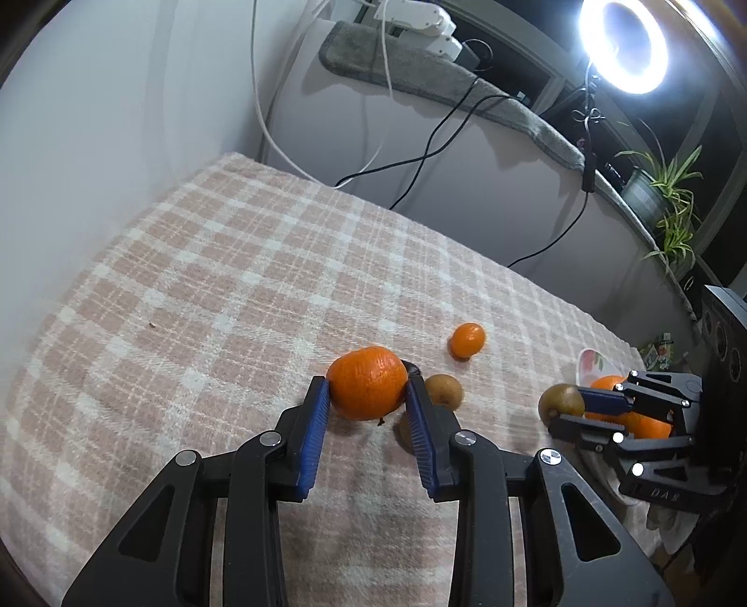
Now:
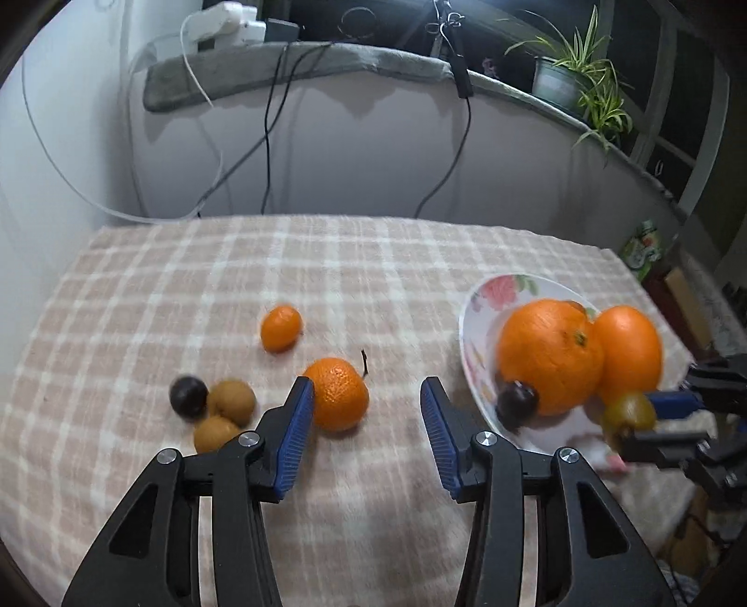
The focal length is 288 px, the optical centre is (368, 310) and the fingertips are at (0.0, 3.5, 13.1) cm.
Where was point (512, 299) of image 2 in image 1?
[590, 368]
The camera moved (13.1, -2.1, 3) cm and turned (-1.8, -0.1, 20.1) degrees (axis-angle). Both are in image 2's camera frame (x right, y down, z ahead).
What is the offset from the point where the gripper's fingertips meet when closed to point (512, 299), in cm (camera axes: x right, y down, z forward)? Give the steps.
Same point in image 1: (590, 368)
Lens distortion: too large to triangulate
Estimated depth ≈ 20.6 cm
Right of the camera ≈ 11.4 cm
Down from the camera ≈ -0.9 cm
From the fingertips = (right, down, depth) − fingertips = (11.4, -0.9, 20.6) − (0.0, 3.5, 13.1) = (11.4, -4.4, 7.5) cm
Between the fingers? no
